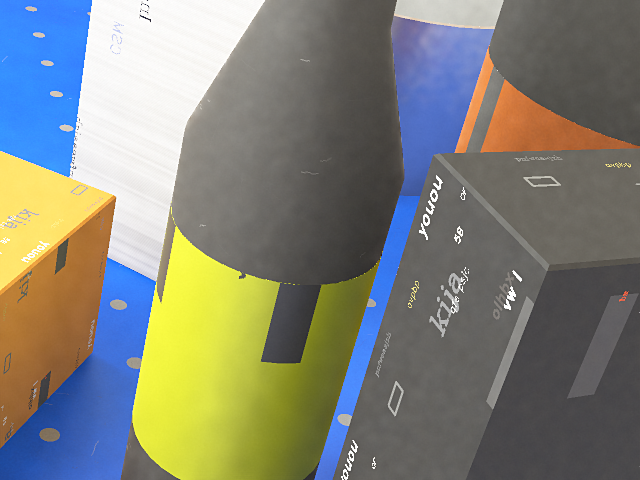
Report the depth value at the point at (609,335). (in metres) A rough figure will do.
Estimated at 0.23 m.
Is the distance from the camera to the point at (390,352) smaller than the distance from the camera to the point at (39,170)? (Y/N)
Y
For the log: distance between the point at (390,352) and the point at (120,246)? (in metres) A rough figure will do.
The distance is about 0.25 m.
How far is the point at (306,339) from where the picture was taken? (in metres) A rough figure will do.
0.31 m.
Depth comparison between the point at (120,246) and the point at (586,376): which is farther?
Farther: the point at (120,246)
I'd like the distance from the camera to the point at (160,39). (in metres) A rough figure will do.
Looks like 0.44 m.
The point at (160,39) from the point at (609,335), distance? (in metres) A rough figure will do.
The distance is about 0.26 m.
